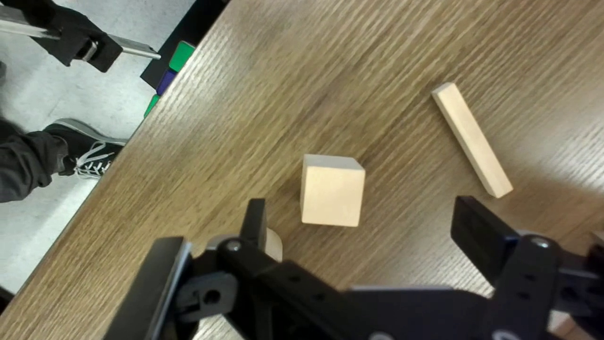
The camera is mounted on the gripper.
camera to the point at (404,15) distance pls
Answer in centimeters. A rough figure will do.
Approximately 18 cm.
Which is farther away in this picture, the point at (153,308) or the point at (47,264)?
The point at (47,264).
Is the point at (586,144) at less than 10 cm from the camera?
No.
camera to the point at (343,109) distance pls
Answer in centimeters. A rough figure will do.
Approximately 20 cm.
